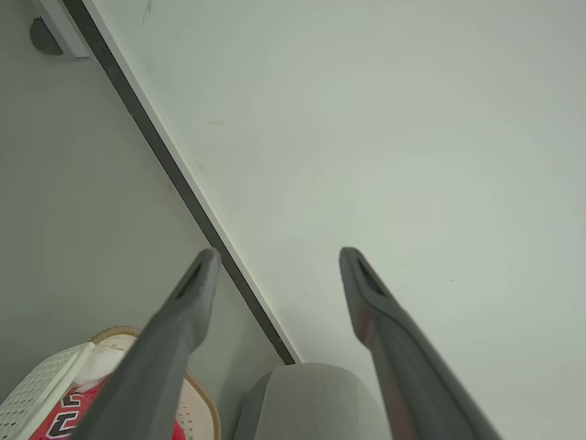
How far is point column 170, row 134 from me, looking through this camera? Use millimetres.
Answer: 734 mm.
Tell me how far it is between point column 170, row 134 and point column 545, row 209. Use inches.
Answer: It's about 35.6 in.
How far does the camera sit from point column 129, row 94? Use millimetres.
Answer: 693 mm from the camera.
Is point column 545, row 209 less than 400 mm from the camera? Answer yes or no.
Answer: No.
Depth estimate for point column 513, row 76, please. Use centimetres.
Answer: Depth: 59.4 cm.
